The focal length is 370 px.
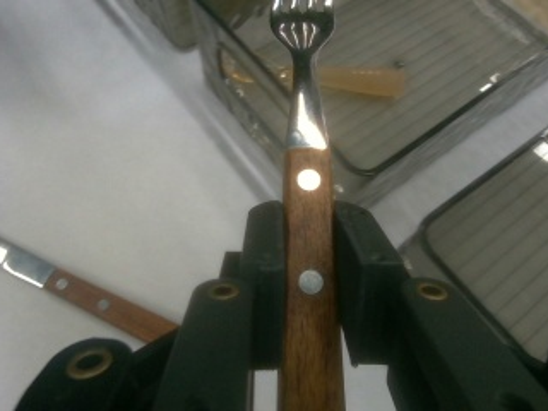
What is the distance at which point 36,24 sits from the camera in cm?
28.8

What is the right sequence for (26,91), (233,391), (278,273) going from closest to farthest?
1. (233,391)
2. (278,273)
3. (26,91)

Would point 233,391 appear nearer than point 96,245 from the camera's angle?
Yes

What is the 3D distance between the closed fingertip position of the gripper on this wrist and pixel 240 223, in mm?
123

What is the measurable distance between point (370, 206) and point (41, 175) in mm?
212

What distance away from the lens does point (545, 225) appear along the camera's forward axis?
9.27 inches

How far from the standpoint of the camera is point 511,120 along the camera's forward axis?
10.55 inches

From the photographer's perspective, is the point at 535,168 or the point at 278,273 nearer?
the point at 278,273

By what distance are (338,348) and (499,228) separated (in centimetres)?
20.5

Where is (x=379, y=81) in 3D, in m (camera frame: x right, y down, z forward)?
(0.073, -0.086, 0.258)

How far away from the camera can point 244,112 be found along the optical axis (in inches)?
9.28

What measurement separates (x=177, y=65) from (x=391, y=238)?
0.197 meters

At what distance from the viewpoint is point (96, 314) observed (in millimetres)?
197

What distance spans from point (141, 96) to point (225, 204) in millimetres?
105

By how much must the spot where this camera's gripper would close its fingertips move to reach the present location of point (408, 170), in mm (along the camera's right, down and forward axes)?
(68, -27, 101)

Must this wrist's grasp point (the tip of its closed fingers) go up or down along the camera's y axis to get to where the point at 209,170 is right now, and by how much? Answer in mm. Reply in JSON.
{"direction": "up", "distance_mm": 30}

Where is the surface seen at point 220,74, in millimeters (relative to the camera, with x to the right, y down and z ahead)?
(-34, -82, 234)

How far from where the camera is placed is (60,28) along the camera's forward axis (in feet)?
0.946

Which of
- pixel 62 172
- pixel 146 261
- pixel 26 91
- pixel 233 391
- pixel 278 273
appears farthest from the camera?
pixel 26 91

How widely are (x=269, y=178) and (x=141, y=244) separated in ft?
0.293

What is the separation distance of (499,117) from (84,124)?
29.4 cm

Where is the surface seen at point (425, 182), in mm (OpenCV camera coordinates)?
(100, -15, 247)

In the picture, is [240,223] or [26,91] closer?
[240,223]

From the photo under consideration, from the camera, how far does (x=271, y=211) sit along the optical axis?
9.2cm

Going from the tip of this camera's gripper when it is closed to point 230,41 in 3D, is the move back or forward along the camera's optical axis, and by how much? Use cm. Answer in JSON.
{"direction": "forward", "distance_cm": 8.0}

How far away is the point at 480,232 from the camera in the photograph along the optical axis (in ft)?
0.763

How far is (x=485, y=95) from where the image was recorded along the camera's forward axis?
180 mm
